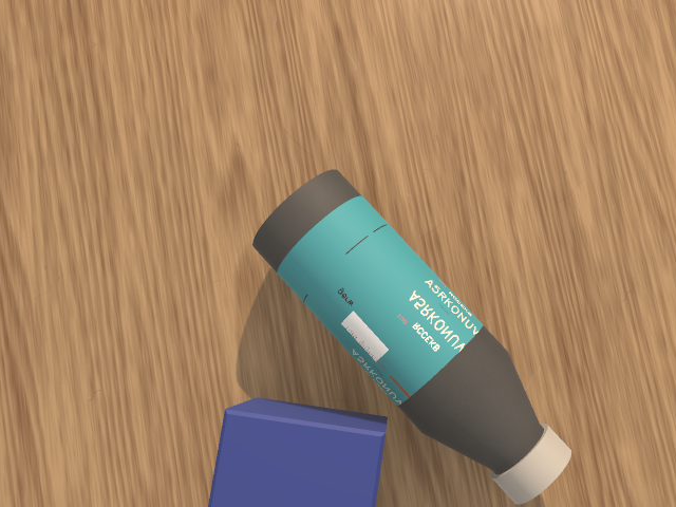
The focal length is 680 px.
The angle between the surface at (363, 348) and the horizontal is 49°.
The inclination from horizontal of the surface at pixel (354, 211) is 41°.
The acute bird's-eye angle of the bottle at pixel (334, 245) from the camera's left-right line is 48°.
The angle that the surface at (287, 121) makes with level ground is 0°.
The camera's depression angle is 81°.
